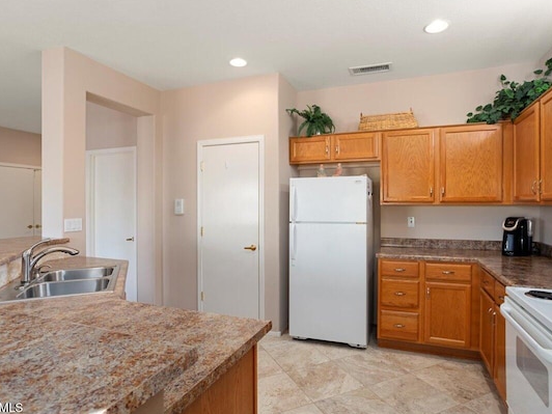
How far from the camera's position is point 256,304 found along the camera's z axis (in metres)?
3.47

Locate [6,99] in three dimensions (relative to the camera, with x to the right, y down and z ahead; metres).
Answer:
(-3.33, -1.34, 4.21)

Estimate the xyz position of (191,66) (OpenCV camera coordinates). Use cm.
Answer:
(-81, -134, 322)

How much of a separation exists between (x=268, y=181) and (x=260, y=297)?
119cm

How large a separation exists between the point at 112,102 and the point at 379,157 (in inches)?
105

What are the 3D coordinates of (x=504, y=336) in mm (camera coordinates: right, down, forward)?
(1375, 778, 1996)

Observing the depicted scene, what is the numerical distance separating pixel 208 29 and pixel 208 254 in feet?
7.19

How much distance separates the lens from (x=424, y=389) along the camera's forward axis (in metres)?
2.38

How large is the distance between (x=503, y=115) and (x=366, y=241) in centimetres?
161

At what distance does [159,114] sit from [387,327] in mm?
3322

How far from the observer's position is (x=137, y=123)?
12.9 ft

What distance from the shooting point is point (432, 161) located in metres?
3.07

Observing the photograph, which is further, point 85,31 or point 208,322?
point 85,31

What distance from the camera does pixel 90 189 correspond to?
442cm

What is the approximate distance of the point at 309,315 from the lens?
3.20 meters

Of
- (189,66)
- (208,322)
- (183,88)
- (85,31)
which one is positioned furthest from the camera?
(183,88)

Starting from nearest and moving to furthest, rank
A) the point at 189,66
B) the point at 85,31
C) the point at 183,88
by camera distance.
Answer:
the point at 85,31 → the point at 189,66 → the point at 183,88

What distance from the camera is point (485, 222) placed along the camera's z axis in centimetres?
321

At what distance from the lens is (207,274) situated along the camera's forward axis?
12.1 feet

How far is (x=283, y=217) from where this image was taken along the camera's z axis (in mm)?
3478

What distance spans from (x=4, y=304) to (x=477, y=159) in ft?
11.2

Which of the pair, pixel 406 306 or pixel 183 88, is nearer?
pixel 406 306

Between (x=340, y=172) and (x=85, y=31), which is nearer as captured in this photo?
(x=85, y=31)
